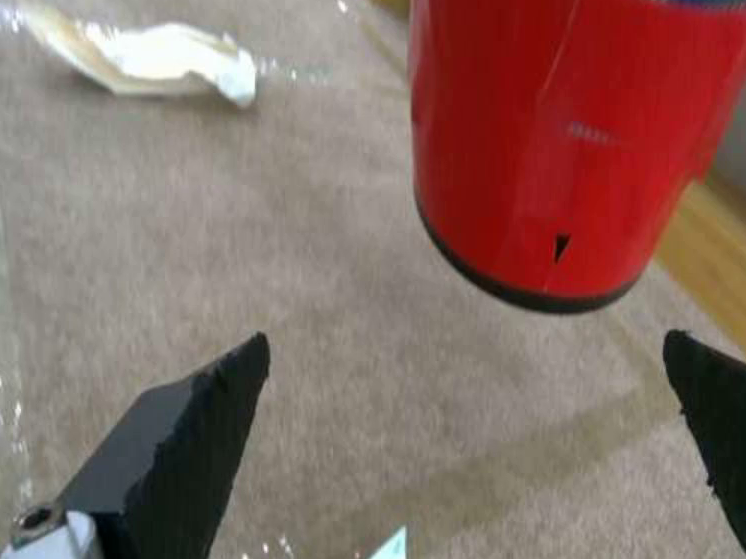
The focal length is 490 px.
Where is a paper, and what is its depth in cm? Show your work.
Location: (174, 59)
Endpoints: (131, 94), (141, 29)
Apparent size = √((141 − 131)² + (94 − 29)²) = 66 px
Real size ≈ 6.8 cm
Depth = focal length × real size / apparent size = 490 × 6.8 / 66 = 50.5 cm
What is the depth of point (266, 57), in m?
0.72
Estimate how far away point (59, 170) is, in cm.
41.3
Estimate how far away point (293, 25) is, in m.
0.86
